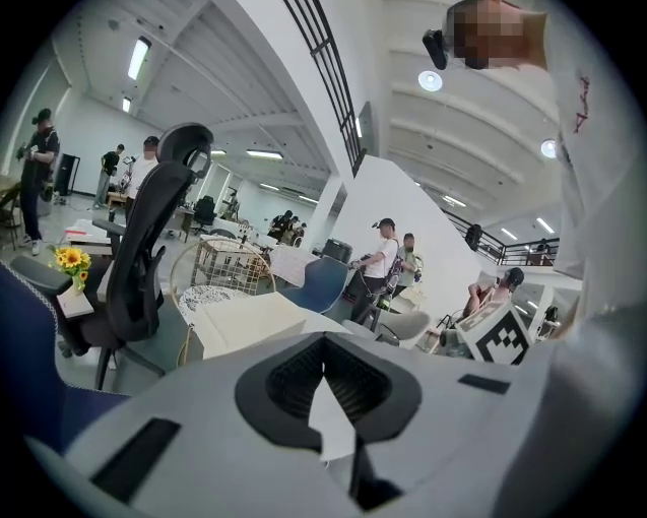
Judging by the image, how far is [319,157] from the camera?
3046 mm

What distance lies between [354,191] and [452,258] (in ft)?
9.53

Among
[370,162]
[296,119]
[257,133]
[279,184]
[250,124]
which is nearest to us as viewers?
[296,119]

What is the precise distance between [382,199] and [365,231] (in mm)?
910

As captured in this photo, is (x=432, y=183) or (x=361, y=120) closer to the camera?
(x=361, y=120)

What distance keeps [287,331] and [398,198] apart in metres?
3.95

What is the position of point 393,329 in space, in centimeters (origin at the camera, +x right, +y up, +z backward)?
(52.9, -53.5, -104.4)

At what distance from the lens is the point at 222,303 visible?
31.8 cm

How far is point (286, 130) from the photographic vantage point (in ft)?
7.65

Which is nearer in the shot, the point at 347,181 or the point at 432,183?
the point at 347,181

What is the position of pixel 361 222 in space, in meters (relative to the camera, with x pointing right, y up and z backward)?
(0.919, 0.884, -3.640)

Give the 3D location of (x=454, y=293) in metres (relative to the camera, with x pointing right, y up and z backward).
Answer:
(3.075, -0.807, -2.927)

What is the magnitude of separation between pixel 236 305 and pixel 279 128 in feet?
10.82

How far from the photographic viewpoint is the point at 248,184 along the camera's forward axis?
4.71 m

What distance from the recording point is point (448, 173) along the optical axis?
4911mm

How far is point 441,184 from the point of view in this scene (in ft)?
17.44

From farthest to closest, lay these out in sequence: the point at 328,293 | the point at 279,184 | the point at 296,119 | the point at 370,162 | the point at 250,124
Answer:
the point at 279,184 > the point at 370,162 > the point at 250,124 > the point at 296,119 > the point at 328,293

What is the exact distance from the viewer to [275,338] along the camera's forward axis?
31.2 cm

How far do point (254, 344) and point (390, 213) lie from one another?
12.577 ft

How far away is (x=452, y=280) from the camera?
2961 mm

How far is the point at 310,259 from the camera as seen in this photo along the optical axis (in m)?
2.04

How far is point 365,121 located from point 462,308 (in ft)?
19.35
